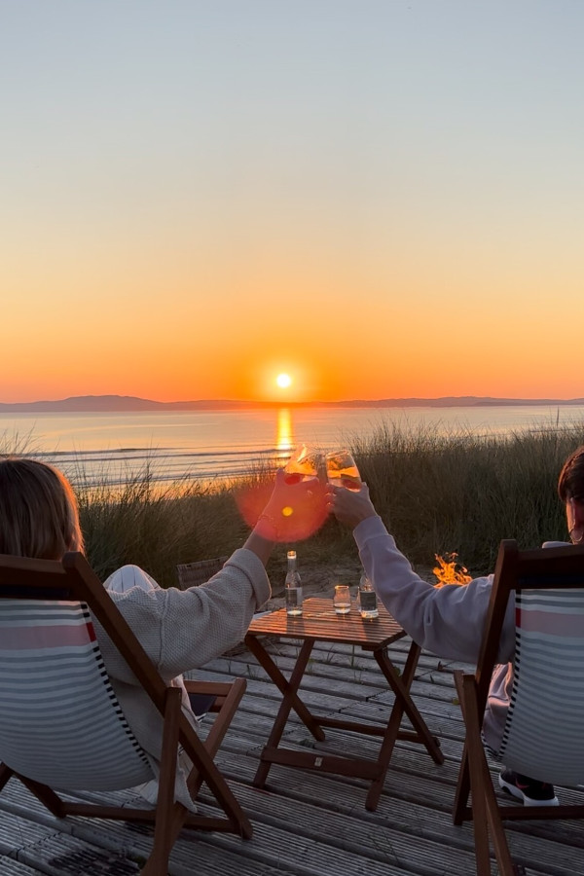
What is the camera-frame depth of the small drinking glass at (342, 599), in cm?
357.2
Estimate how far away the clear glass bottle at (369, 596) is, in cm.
343.9
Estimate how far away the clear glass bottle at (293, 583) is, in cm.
364.1
